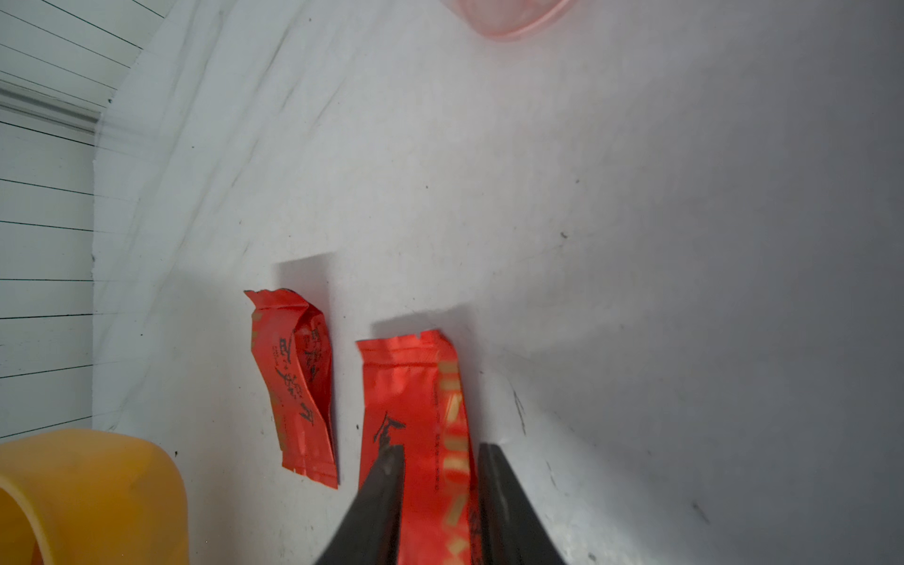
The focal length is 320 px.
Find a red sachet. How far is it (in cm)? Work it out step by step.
Position in the image: (290, 336)
Opposite edges: (285, 289), (304, 474)
Size in the image = √((304 − 285)² + (474 − 289)²) = 186 px
True size ≈ 10.1 cm
Depth = focal length × true size ÷ size in the image = 320 × 10.1 ÷ 186 = 17.4 cm
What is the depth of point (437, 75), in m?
0.136
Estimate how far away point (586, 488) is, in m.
0.100
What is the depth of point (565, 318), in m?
0.105
